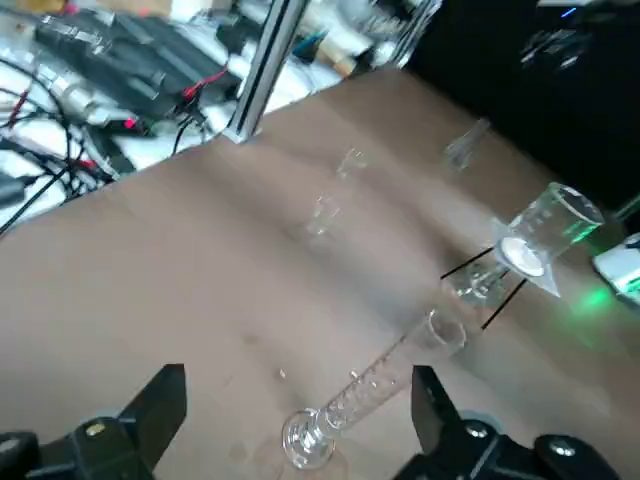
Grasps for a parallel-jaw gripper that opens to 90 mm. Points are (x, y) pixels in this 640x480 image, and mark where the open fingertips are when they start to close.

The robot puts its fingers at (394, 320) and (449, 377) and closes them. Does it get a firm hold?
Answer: Yes

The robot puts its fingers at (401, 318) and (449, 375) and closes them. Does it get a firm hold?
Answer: Yes

